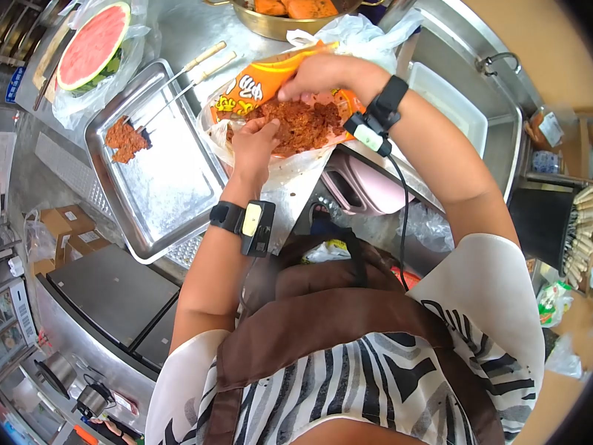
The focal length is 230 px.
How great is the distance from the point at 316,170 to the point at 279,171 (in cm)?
8.3

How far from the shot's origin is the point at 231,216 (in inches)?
11.29

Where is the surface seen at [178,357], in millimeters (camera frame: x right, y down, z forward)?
(-124, 149, 192)

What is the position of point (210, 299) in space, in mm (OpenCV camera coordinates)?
(-102, 93, 250)

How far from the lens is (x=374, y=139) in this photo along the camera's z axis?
0.266 m

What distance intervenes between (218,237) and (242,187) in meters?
0.073

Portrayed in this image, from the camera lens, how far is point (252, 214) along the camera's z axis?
0.898 ft

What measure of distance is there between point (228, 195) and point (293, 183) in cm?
18.1

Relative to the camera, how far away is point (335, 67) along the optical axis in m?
0.212

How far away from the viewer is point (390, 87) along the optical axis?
0.201m

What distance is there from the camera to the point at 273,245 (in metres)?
0.474

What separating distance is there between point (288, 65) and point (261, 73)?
2.29 inches

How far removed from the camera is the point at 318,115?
40.8 cm

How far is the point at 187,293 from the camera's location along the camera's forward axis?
0.252 meters

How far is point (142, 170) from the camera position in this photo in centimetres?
42.6

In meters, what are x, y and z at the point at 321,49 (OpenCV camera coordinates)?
(0.034, -0.208, 0.218)
